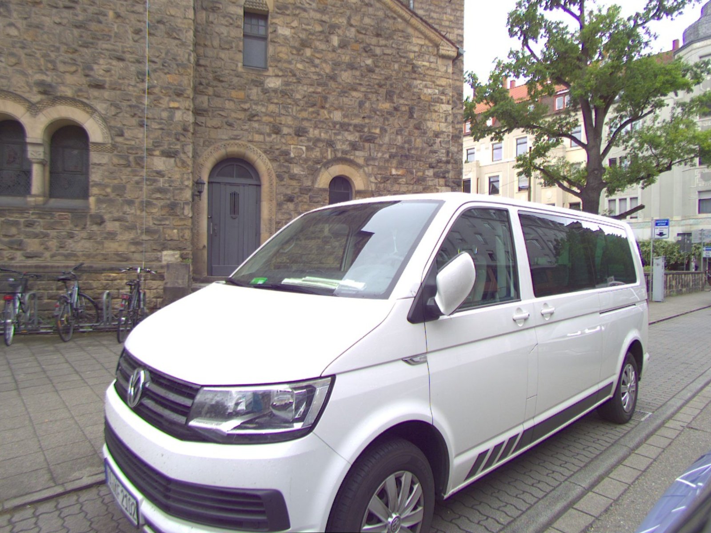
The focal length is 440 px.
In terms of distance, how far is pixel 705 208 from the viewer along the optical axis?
35812mm

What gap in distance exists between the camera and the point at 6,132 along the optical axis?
808cm

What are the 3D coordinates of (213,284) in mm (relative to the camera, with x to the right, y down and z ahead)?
(-1003, 121, 3076)

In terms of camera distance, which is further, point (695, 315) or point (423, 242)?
point (695, 315)

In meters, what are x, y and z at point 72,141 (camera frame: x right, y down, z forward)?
(-5.58, -2.37, 8.45)

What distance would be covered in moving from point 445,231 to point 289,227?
4.78 ft

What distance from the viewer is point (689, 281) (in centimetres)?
2324

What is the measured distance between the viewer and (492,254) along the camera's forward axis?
2.99 metres

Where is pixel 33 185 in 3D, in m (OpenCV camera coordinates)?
(-6.00, -1.46, 7.96)

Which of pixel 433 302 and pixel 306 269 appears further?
pixel 433 302

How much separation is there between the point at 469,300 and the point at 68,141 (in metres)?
8.77

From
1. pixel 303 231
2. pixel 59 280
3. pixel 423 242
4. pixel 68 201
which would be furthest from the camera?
pixel 68 201

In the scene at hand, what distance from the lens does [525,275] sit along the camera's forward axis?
2928 mm

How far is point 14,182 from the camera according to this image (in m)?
8.09

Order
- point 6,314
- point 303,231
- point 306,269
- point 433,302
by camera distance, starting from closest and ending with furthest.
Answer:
point 306,269
point 433,302
point 303,231
point 6,314

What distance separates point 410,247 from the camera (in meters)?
2.26

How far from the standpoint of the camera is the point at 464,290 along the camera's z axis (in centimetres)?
316

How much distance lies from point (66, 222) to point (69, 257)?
24.7 inches

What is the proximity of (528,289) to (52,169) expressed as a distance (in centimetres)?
906

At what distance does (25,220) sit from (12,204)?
39cm

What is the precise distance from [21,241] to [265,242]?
22.8 feet

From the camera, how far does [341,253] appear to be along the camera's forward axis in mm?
3972

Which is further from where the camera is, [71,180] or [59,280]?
[71,180]
